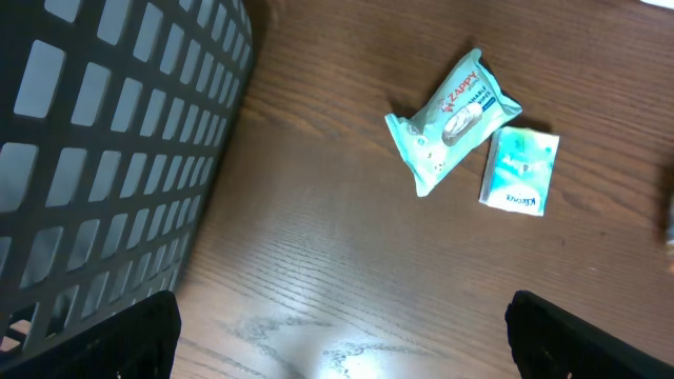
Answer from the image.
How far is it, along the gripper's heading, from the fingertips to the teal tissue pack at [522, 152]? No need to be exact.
approx. 22 centimetres
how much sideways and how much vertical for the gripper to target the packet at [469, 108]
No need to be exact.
11 centimetres to the right / 1 centimetre up
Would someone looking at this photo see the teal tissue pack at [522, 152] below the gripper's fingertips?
no
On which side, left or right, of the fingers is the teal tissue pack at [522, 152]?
right
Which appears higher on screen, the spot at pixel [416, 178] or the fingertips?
the spot at pixel [416, 178]
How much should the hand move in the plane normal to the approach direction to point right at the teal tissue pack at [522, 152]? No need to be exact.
16 centimetres to the right, then 3 centimetres down
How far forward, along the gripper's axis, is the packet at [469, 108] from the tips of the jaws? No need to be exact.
approx. 23 centimetres
